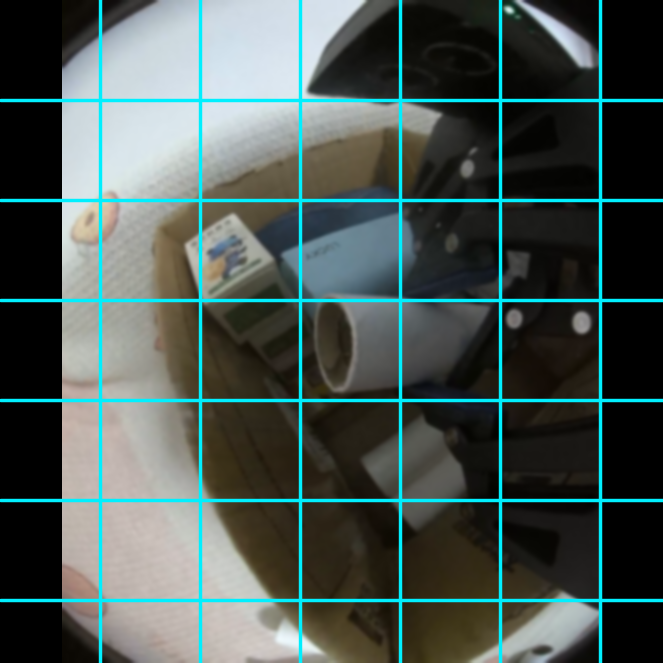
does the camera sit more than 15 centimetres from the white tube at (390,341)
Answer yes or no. No
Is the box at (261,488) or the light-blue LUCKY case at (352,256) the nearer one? The box
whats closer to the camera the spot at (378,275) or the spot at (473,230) The spot at (473,230)
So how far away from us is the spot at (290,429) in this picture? About 15.2 centimetres
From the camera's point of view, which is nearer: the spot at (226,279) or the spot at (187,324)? The spot at (187,324)
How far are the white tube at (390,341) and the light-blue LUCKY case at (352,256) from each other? About 8.3 centimetres
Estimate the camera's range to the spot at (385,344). About 9.3 centimetres
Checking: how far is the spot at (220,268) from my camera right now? About 14.0 centimetres
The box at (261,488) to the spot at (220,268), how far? About 12.3 centimetres
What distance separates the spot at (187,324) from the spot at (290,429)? About 8.9 centimetres
